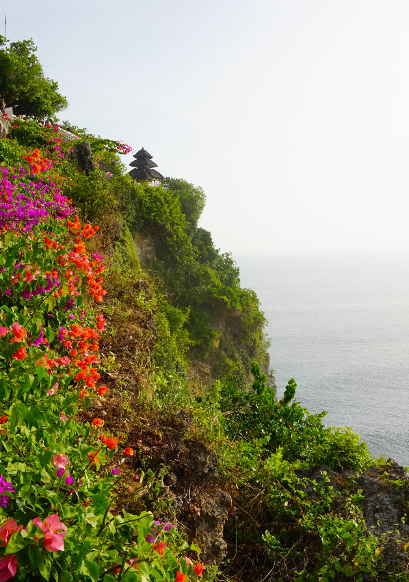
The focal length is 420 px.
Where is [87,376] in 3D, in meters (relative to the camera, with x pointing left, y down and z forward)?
(0.83, 0.60, 3.01)

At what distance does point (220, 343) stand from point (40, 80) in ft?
58.6

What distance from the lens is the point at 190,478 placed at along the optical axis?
4.17m

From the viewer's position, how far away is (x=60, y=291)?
3.20 meters

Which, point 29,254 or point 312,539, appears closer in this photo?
point 29,254

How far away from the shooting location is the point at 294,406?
7246 mm

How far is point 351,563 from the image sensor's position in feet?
13.9

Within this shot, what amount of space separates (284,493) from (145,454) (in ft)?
5.86

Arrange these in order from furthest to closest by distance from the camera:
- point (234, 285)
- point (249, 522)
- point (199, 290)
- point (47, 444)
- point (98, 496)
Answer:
point (234, 285) → point (199, 290) → point (249, 522) → point (47, 444) → point (98, 496)

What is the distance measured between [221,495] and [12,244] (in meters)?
3.11

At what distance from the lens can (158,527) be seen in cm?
232

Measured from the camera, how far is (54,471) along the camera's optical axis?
184 centimetres

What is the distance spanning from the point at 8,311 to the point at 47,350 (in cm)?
39

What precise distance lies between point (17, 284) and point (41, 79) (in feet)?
78.8

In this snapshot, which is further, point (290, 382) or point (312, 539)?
point (290, 382)

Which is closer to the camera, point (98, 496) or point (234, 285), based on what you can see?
point (98, 496)

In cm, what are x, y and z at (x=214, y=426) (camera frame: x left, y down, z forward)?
(-12, 167, 544)

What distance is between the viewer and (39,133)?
1285 cm

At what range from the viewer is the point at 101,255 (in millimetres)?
7009

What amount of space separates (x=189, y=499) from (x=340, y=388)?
69853 millimetres

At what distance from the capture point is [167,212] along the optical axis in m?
18.6

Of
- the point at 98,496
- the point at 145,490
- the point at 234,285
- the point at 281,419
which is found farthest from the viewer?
the point at 234,285

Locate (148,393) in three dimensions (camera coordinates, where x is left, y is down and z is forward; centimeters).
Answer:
(63, 112, 476)
